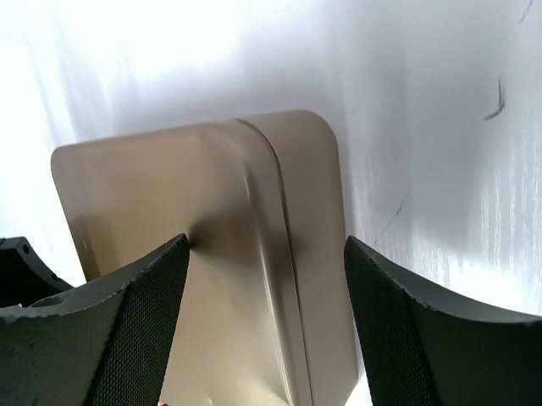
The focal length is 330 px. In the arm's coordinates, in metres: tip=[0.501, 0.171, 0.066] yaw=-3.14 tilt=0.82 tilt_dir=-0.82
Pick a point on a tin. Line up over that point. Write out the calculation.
Tin: pixel (212, 255)
Spot straight below the gripper: (266, 242)
Error right in the picture ≈ -0.013 m
Error up in the picture ≈ -0.002 m
Picture right, in the arm's axes = (cos(yaw), sin(yaw)) = (cos(-3.14), sin(-3.14)) = (-1.000, -0.002)
Picture up, in the arm's axes = (-sin(yaw), cos(yaw)) = (0.002, -1.000)
Move = error right * picture right + error up * picture up = -0.013 * (-1.000, -0.002) + (-0.002) * (0.002, -1.000) = (0.013, 0.002) m
Target = tip + move = (0.501, 0.171) + (0.013, 0.002) = (0.514, 0.173) m
Length of the move = sqrt(0.013^2 + 0.002^2) = 0.013 m
Lined up already (within 0.02 m)? 0.013 < 0.02, so yes
